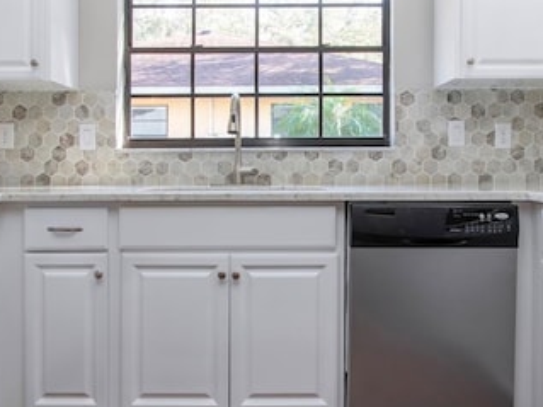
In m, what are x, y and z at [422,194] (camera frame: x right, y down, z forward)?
(0.56, -0.03, 1.89)

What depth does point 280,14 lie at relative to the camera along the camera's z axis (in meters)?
2.68

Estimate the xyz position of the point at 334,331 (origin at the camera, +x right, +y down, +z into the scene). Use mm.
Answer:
(243, 473, 2001)

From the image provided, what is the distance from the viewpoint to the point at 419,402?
1942mm

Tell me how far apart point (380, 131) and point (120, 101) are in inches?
50.6

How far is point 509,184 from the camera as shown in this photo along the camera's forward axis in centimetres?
238

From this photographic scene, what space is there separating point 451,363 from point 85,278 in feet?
4.53

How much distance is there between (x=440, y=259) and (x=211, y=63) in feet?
5.04

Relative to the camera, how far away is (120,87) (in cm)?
272

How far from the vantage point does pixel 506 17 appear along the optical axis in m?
2.09

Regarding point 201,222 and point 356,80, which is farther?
point 356,80

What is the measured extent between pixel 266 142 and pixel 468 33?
109 centimetres

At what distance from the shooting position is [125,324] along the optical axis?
2096 mm

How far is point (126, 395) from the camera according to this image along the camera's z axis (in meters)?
2.12

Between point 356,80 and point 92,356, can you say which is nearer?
point 92,356

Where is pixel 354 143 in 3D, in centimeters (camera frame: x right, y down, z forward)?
(42, -30, 259)

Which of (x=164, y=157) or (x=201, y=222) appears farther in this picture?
(x=164, y=157)

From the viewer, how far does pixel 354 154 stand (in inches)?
100

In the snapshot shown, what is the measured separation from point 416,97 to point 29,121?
1.86 metres

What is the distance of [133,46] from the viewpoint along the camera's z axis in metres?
2.77

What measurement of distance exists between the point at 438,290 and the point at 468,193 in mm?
374
